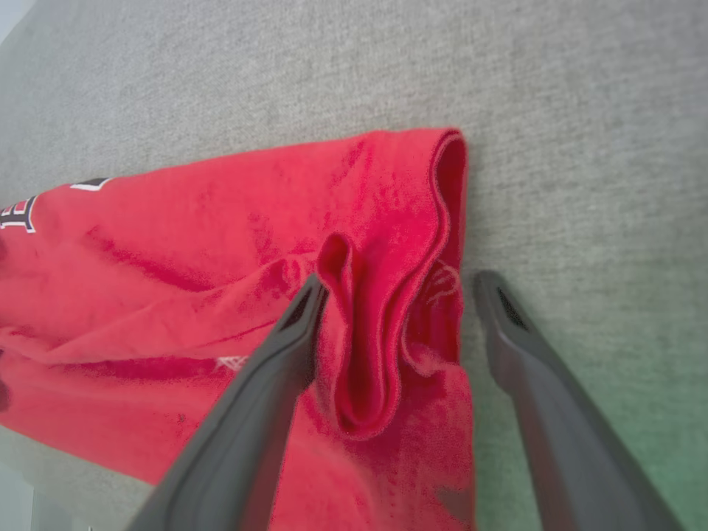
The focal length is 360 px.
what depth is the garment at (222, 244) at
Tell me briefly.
Estimated at 13.6 cm.
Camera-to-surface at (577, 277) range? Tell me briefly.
Maybe 8.1 cm.
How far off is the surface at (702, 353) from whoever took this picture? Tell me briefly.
It's about 6.7 cm away.
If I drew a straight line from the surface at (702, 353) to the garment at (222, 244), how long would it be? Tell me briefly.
Somewhere around 14.3 cm.
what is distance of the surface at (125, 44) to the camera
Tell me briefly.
It's about 20.8 cm away.
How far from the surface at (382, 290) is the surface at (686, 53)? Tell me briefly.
I'd say 9.0 cm.
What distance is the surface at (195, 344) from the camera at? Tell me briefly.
13.3 cm or so.
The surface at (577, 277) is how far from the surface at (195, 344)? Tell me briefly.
The distance is about 12.3 cm.
